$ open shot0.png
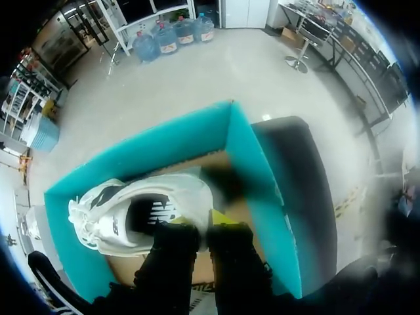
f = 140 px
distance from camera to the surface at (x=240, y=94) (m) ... 1.2
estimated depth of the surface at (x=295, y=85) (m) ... 1.2
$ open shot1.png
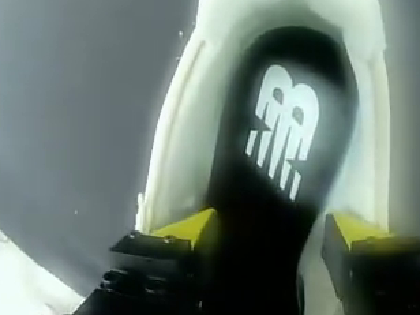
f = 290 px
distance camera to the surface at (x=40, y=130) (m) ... 0.2
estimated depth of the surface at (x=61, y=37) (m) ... 0.2
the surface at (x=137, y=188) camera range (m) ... 0.2
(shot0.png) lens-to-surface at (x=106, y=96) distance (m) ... 1.4
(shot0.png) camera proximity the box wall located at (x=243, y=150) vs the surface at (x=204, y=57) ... box wall located at (x=243, y=150)
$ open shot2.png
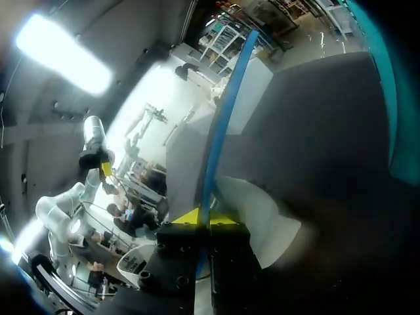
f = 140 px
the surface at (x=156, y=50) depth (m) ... 3.6
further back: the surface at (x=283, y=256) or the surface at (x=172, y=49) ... surface at (x=172, y=49)
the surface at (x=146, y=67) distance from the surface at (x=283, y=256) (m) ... 5.3
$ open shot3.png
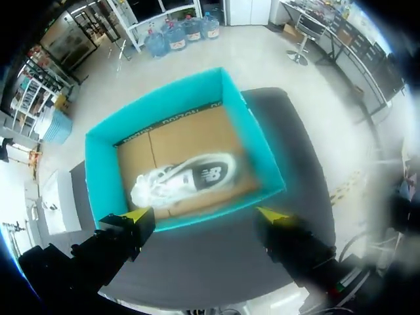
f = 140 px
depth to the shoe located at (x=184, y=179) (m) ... 0.3
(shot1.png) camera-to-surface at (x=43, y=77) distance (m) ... 0.2
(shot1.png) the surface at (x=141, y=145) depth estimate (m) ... 0.2
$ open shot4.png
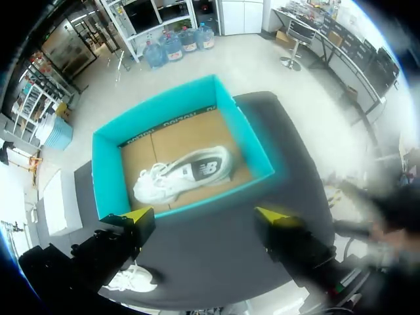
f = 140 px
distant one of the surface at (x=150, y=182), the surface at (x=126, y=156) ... surface at (x=126, y=156)
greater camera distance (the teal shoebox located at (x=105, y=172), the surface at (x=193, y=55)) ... surface at (x=193, y=55)
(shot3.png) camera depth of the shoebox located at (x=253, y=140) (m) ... 0.3
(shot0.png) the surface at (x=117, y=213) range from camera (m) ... 0.1
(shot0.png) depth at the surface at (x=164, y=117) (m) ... 1.2
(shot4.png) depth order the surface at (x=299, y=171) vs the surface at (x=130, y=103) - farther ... surface at (x=130, y=103)
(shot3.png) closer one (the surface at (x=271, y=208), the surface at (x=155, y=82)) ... surface at (x=271, y=208)
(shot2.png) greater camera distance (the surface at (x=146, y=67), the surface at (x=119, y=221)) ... surface at (x=146, y=67)
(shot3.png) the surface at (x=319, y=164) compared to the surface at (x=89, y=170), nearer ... surface at (x=89, y=170)
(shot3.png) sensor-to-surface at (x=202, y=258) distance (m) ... 0.3
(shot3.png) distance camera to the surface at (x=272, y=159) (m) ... 0.2
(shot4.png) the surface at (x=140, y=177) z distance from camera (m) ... 0.3
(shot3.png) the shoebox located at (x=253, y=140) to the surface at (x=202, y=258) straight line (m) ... 0.3
